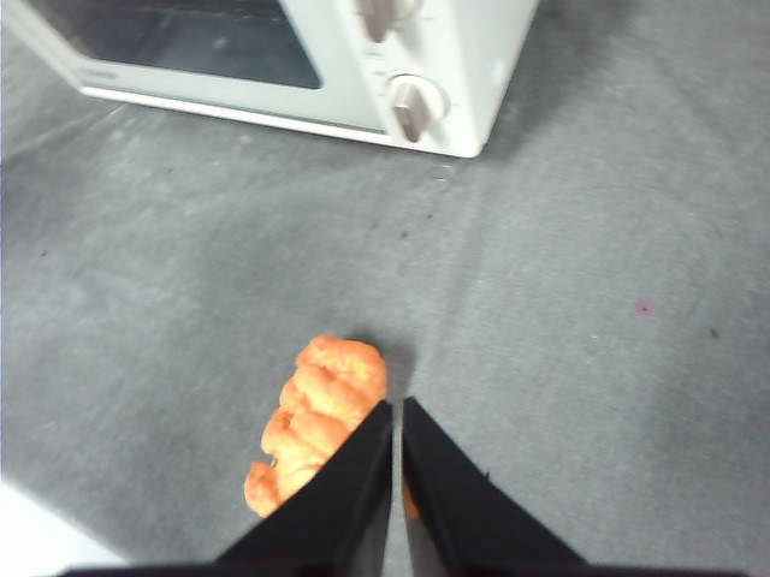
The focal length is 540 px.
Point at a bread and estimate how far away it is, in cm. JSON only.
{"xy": [315, 421], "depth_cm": 29.6}
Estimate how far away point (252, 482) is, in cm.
29.1
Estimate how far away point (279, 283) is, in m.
0.380
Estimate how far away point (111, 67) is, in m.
0.433
